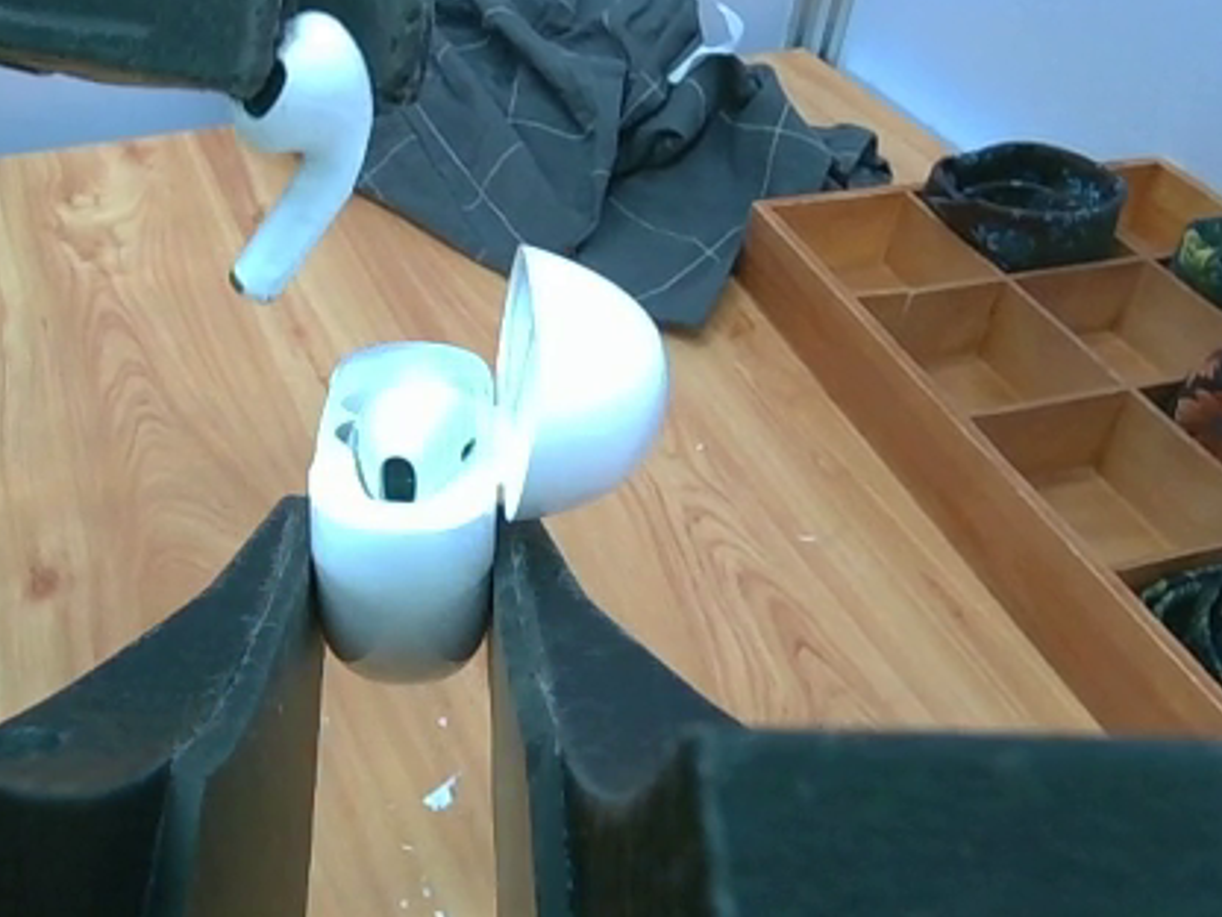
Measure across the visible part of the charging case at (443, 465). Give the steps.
Real span ~ 4.8 cm
Edge pixels: (320, 605), (606, 282)
Span in the image = sqrt((606 - 320)**2 + (605 - 282)**2) = 431 px
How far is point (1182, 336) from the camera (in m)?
0.544
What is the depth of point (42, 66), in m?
0.125
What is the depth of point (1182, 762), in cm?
3.3
